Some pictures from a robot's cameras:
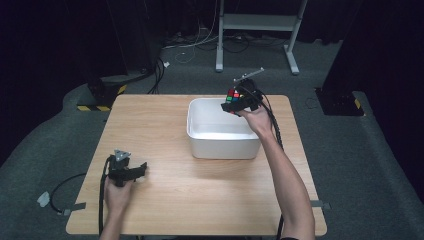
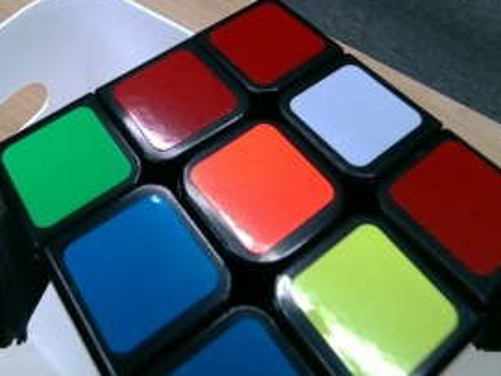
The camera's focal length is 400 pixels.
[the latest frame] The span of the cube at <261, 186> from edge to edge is 22mm.
